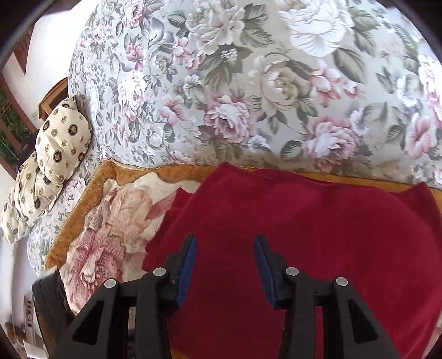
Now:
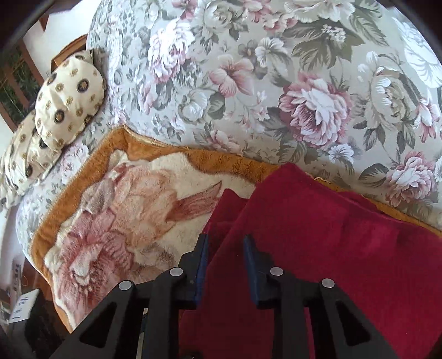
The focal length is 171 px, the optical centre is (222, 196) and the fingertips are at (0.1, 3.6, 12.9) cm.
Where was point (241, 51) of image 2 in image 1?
[175, 90]
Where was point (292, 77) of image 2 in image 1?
[207, 100]
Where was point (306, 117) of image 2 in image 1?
[223, 125]
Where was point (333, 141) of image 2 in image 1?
[247, 136]
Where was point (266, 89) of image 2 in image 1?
[194, 114]
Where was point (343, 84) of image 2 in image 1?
[240, 92]
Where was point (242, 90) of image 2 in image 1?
[181, 118]
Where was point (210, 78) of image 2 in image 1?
[161, 114]
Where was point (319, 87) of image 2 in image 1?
[225, 101]
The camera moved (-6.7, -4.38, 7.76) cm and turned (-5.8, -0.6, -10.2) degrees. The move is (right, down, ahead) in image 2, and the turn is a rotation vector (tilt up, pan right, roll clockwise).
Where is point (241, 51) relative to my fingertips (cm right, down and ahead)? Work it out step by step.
Same point in image 1: (175, 90)
Lens distortion: too large to triangulate
Depth by eye ≈ 15.1 cm
Right of the camera ≈ 2.3 cm
Down from the camera ≈ -17.6 cm
Offset = (right, down, depth) - fingertips = (2.3, -17.6, 15.1) - (0.1, 3.6, 12.9) = (2.2, -21.2, 2.2) cm
Between the fingers? no
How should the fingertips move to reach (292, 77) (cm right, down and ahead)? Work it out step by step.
Same point in image 1: (207, 100)
Lens distortion: too large to triangulate
Depth by eye ≈ 13.8 cm
Right of the camera ≈ 7.5 cm
Down from the camera ≈ -12.7 cm
Offset = (right, down, depth) - fingertips = (7.5, -12.7, 13.8) - (0.1, 3.6, 12.9) = (7.4, -16.3, 0.9) cm
Between the fingers? no
